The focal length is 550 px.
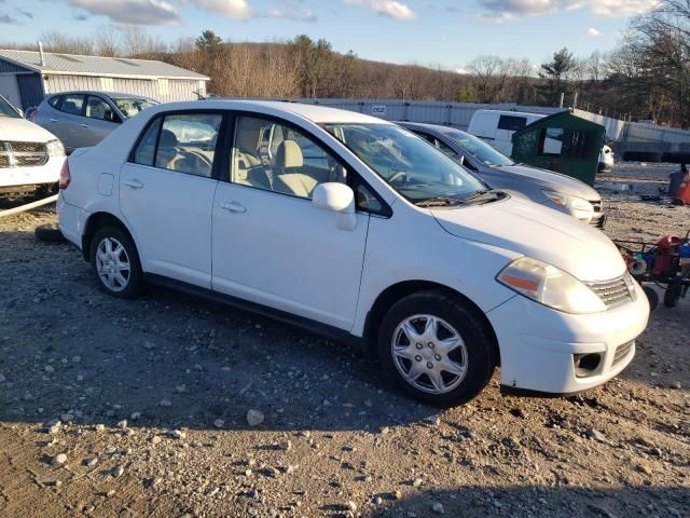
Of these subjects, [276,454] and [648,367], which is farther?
[648,367]

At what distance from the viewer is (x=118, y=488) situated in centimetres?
260

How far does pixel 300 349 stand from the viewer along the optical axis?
4.09 meters

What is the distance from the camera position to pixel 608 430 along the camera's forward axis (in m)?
3.26

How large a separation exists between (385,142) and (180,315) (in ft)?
7.27

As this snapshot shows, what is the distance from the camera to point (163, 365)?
3.79 meters

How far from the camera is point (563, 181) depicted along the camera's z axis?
7809 mm

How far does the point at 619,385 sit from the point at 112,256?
4.16 meters

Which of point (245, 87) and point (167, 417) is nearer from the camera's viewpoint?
point (167, 417)

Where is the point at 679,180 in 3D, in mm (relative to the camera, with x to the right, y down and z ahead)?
(7456, -1741, 12219)

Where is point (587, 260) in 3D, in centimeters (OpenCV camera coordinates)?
(143, 1, 323)

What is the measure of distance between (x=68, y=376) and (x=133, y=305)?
4.00ft

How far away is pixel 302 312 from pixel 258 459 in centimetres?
112

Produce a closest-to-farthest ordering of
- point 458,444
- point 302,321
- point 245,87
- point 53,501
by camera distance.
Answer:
point 53,501
point 458,444
point 302,321
point 245,87

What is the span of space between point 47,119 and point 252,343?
10.8 metres

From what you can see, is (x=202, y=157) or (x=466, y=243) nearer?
(x=466, y=243)

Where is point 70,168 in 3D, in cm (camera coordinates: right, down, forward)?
(-249, -82, 499)

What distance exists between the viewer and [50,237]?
21.9 feet

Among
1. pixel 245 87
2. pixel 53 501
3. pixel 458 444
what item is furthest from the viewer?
pixel 245 87

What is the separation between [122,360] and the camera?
382cm

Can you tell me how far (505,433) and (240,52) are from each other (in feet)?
168

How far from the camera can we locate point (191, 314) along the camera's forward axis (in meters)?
4.65

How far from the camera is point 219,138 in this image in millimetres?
4141
